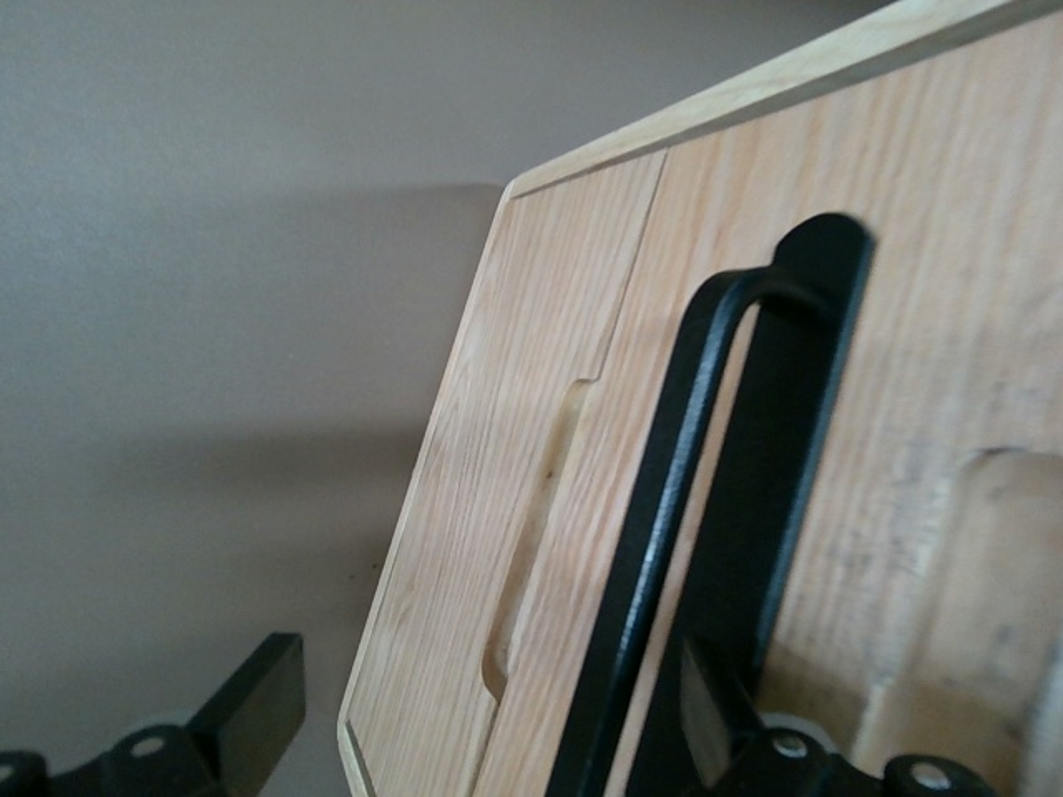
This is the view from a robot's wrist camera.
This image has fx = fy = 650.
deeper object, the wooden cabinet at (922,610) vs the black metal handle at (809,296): the black metal handle
